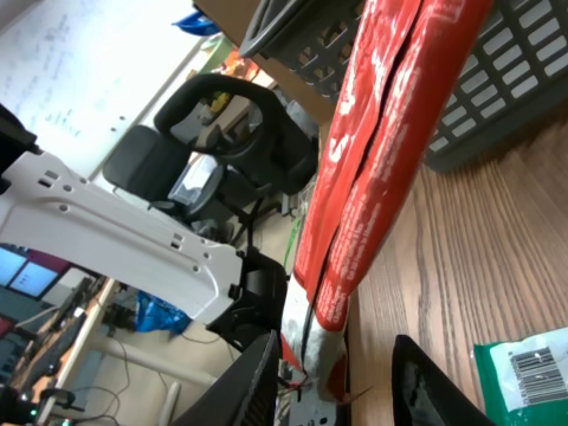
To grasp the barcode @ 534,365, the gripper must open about 2.8 centimeters.
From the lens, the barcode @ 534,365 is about 28.7 centimeters away.
